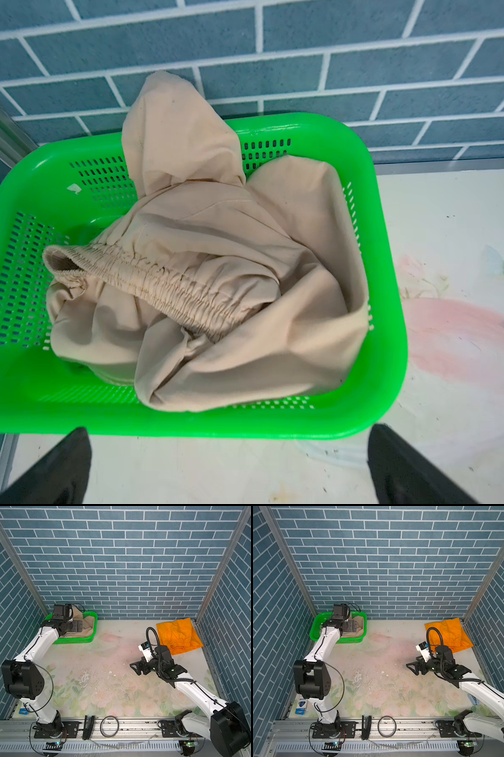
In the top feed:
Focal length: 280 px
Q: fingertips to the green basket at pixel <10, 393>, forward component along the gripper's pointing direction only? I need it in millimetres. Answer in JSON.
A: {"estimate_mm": 128}
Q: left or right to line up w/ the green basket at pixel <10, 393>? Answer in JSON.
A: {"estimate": "left"}
